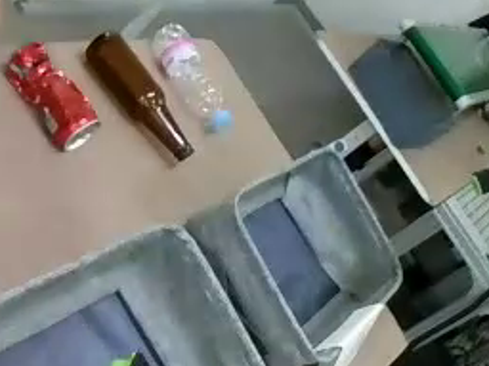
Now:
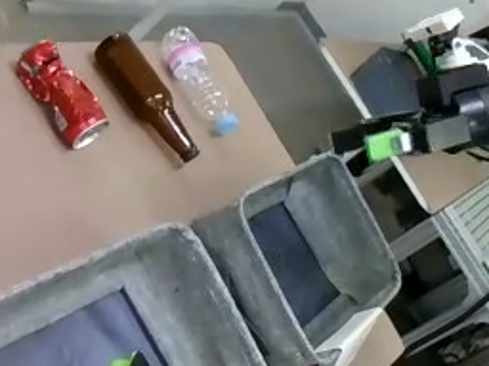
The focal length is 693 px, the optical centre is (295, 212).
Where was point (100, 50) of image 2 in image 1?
[91, 49]
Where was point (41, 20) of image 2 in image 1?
[35, 20]
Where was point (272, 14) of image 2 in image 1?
[268, 8]
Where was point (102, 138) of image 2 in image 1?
[94, 139]
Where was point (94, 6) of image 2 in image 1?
[88, 5]
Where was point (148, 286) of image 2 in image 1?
[142, 288]
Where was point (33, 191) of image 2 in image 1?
[25, 195]
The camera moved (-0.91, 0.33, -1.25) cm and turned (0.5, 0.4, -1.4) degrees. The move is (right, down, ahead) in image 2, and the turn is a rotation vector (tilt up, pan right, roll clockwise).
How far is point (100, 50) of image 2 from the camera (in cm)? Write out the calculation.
Same point in image 1: (91, 49)
Lens distortion: too large to triangulate
Estimated depth ≈ 87.2 cm
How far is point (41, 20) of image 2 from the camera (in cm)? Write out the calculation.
Same point in image 1: (35, 20)
Lens distortion: too large to triangulate
Estimated depth ≈ 231.4 cm
